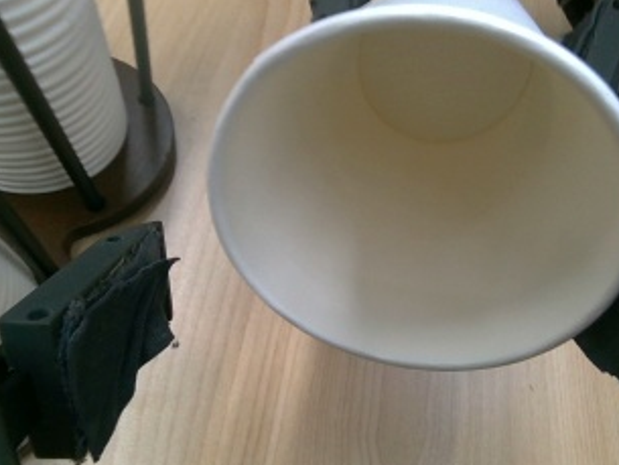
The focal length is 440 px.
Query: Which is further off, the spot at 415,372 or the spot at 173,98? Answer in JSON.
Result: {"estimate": "spot at 173,98"}
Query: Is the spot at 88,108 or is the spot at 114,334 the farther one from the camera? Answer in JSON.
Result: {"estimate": "spot at 88,108"}
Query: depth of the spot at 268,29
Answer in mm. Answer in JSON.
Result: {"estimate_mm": 285}
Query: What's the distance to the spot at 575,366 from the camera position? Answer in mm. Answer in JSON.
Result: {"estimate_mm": 215}
